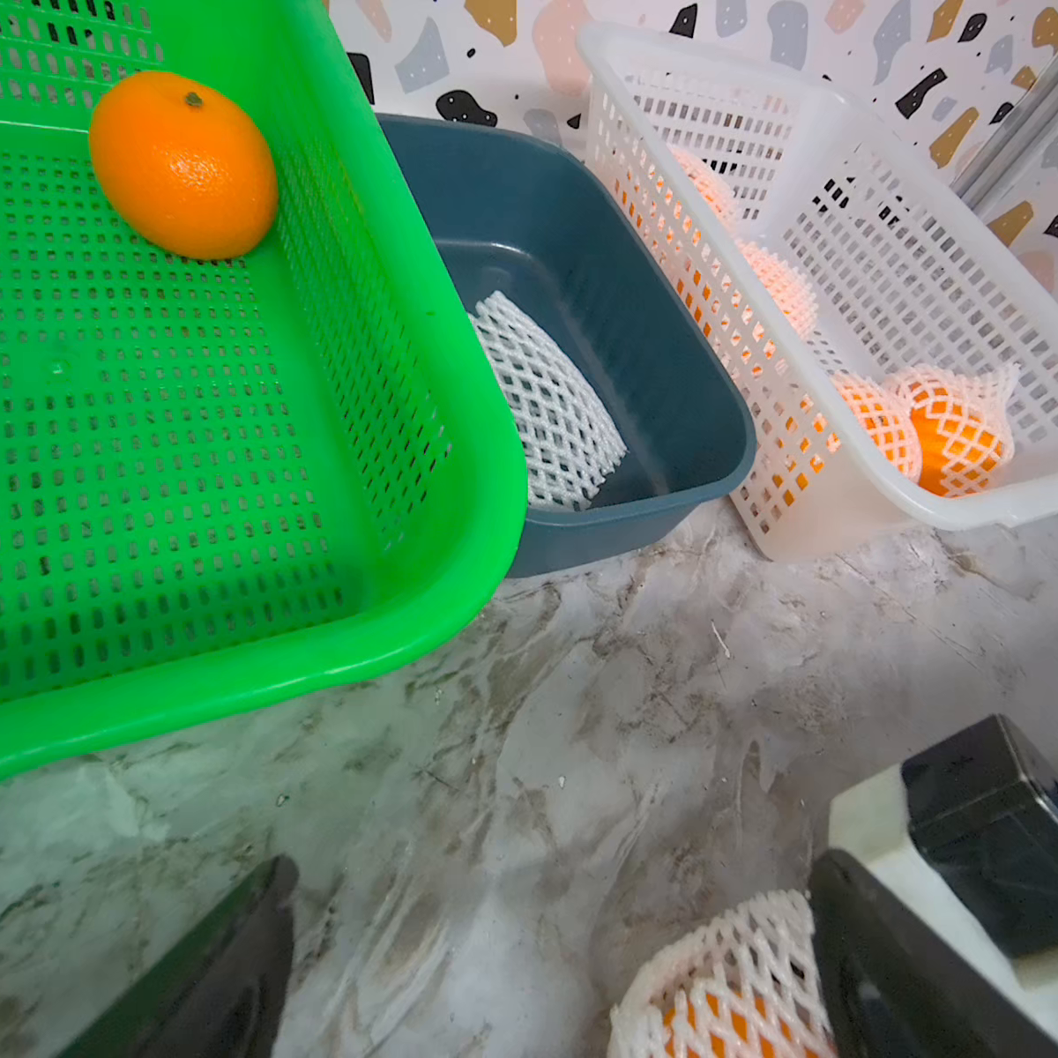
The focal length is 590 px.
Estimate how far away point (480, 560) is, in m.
0.159
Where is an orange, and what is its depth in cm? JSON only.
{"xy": [181, 156], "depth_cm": 25.6}
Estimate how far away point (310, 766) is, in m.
0.208
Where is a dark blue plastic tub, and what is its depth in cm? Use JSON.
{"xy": [533, 236], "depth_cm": 37.1}
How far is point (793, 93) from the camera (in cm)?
43.4
